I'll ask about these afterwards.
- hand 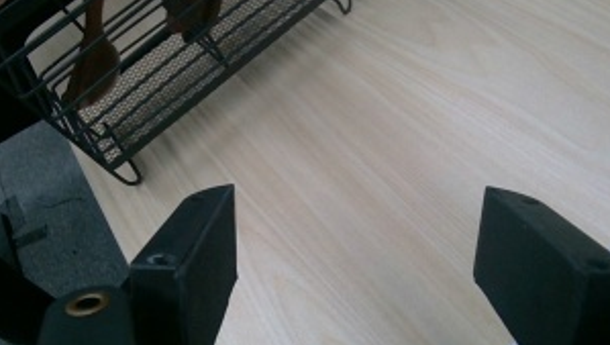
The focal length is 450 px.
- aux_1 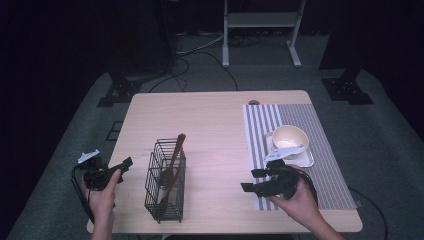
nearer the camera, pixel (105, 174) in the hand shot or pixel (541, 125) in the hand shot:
Pixel (541, 125) in the hand shot.
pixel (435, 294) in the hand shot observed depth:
0.206 m.
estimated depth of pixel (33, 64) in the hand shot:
0.426 m.
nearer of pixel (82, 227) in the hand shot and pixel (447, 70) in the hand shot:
Pixel (447, 70) in the hand shot.
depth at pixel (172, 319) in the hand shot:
0.069 m.
